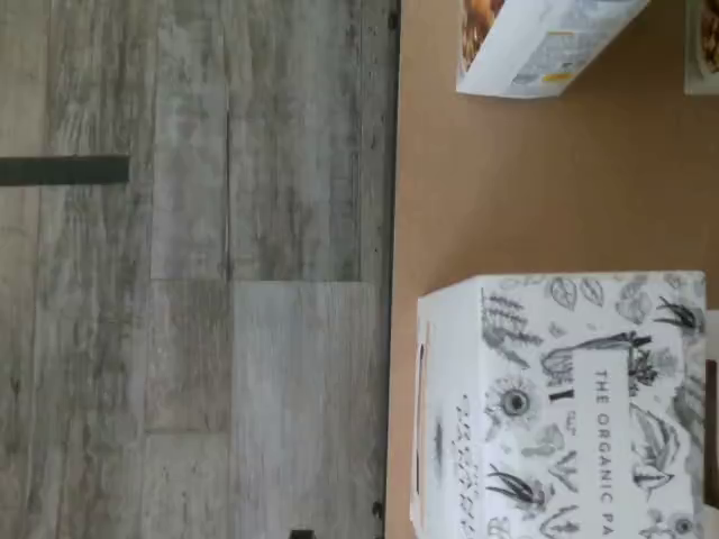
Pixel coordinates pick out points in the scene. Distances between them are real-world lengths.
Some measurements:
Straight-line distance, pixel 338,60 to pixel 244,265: 15.1 cm.
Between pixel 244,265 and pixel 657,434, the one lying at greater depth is pixel 244,265.
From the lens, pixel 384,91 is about 45.5 cm away.
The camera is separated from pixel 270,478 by 43.5 cm.
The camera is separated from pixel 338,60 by 45.5 cm.
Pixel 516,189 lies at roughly 37.7 cm from the camera.
